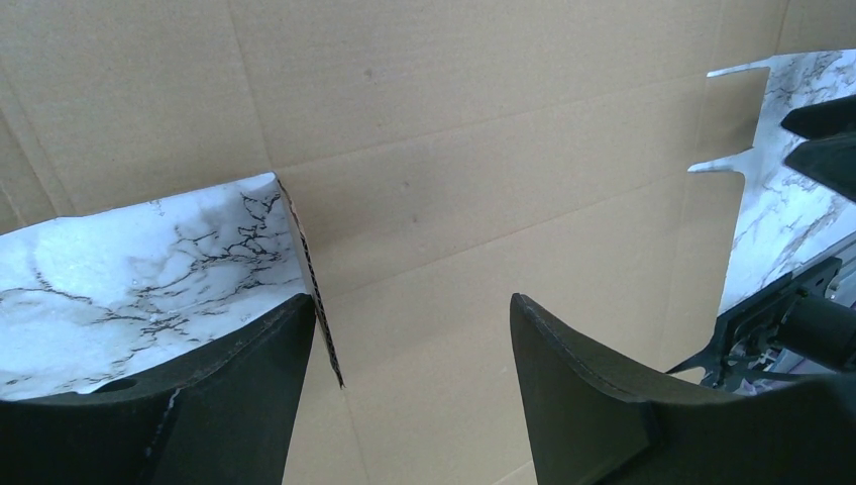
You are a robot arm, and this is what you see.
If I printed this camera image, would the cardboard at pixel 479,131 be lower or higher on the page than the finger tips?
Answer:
higher
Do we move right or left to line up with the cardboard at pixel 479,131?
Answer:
right
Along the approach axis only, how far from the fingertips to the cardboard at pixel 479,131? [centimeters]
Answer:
8.4 centimeters
